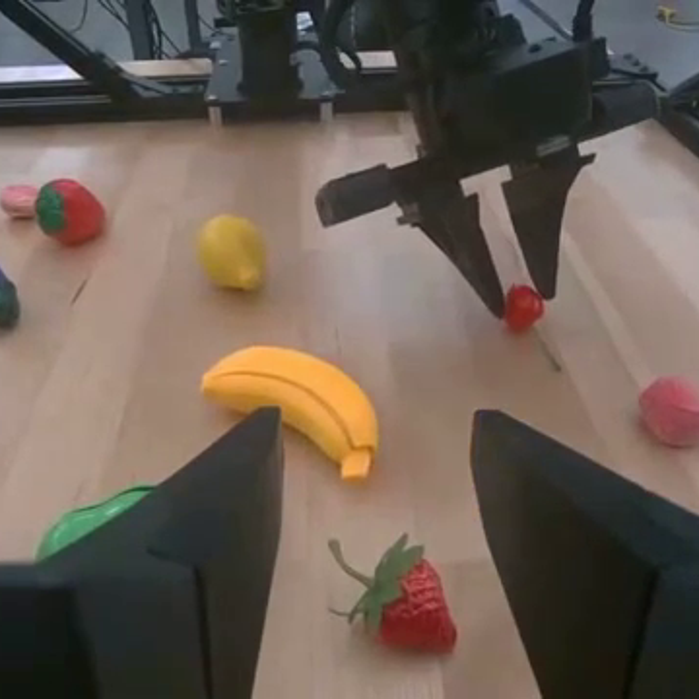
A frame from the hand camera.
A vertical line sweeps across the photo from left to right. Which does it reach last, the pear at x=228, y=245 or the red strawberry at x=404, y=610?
The red strawberry.

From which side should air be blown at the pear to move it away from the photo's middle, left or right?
Right.

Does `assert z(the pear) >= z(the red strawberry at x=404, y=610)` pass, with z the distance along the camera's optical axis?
Yes.

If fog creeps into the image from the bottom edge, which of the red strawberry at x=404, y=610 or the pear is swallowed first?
The red strawberry.

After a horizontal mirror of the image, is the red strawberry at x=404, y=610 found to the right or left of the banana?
Left.

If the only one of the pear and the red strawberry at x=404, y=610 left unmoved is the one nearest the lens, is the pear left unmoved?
No.

